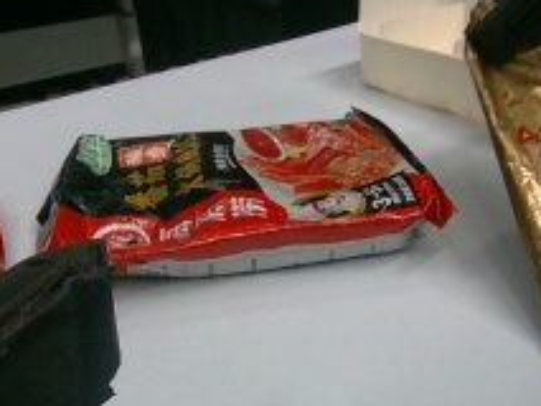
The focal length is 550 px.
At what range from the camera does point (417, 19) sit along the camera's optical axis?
0.510 meters

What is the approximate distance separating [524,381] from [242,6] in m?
1.852

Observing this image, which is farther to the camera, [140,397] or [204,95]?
[204,95]

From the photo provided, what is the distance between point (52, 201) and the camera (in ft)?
1.054

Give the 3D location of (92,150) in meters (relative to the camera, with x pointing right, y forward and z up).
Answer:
(-0.108, 0.357, 0.031)

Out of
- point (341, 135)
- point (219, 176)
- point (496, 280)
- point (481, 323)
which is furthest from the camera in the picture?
point (341, 135)

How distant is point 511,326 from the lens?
0.243 metres

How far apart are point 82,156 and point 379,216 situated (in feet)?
0.614

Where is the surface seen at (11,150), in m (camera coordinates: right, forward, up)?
(-0.187, 0.427, 0.037)

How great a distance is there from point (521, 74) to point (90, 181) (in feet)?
0.805

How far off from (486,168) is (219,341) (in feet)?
0.781

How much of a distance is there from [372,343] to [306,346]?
29 millimetres

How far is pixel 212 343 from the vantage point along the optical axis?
0.245 meters

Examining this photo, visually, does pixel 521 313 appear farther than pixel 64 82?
No

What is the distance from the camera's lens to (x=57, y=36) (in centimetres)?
180.6

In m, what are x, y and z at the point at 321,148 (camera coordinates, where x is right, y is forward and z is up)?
(0.032, 0.346, 0.034)

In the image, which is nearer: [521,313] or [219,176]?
[521,313]

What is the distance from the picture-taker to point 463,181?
1.198ft

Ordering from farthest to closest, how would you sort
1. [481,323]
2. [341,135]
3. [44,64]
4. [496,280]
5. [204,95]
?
[44,64], [204,95], [341,135], [496,280], [481,323]

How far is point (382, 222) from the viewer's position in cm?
27.1

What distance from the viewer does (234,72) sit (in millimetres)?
580

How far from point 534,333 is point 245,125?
288 millimetres

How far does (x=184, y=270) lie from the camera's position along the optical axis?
275mm
